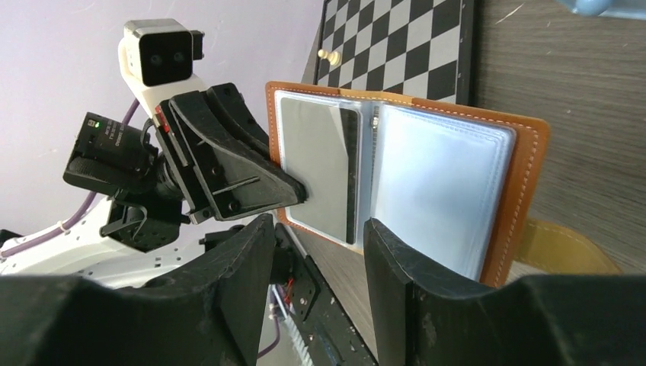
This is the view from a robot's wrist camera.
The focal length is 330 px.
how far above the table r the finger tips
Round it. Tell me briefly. The tips are 8 inches up.
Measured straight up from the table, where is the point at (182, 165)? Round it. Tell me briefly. Its height is 9 inches.
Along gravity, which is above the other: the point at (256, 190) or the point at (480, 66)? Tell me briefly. The point at (256, 190) is higher.
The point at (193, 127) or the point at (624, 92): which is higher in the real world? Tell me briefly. It's the point at (193, 127).
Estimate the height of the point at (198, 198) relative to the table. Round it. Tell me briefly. It's 9 inches up.
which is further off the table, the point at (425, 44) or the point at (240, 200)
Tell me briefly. The point at (240, 200) is higher.
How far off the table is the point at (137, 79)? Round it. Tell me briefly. Its height is 11 inches.
